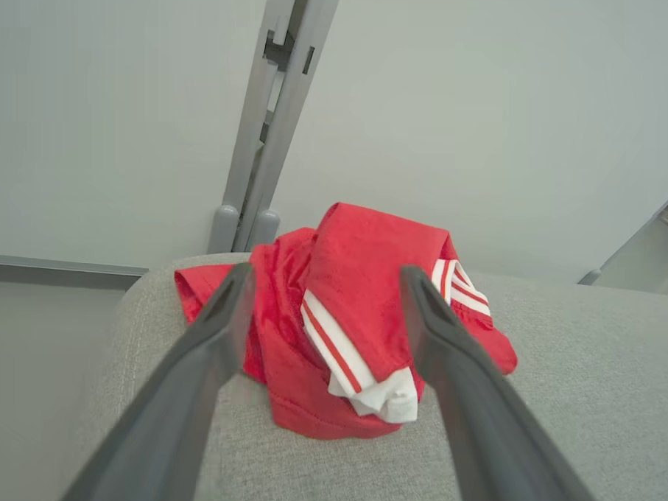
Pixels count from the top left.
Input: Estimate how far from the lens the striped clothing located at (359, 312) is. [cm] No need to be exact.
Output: 21 cm or so.
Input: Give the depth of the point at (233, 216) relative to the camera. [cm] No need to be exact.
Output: Roughly 60 cm from the viewpoint.
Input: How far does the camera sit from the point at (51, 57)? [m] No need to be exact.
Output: About 0.40 m from the camera.
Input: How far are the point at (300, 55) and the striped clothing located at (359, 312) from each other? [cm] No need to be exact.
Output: 42 cm or so.
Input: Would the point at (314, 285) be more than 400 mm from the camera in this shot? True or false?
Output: False
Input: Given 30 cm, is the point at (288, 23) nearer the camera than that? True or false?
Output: False
